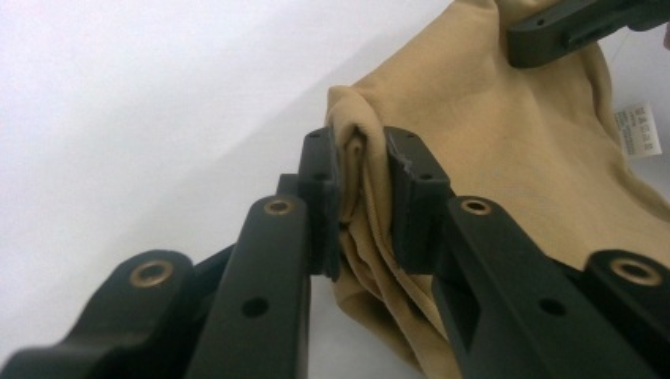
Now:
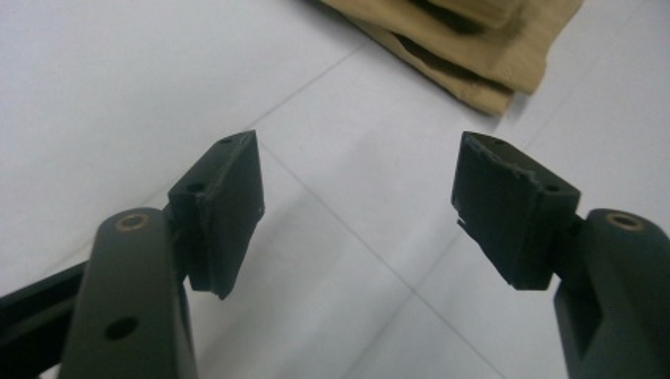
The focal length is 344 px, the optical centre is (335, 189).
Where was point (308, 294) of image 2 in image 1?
out of view
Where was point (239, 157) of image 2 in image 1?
on the gripper
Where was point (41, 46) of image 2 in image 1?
out of view
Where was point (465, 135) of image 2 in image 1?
on the gripper
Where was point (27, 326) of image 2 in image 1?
on the gripper
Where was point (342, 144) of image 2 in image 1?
out of view
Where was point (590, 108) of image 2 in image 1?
out of view
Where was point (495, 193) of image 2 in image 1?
on the gripper
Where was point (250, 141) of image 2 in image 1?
on the gripper
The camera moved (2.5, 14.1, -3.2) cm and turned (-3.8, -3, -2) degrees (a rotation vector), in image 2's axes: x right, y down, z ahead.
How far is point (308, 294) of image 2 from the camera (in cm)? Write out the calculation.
Match in image 1: out of view, so can't triangulate
Estimated depth ≈ 12.2 cm
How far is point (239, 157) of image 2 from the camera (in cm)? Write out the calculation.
Match in image 1: it moves with the camera, so can't triangulate
Estimated depth ≈ 9.3 cm
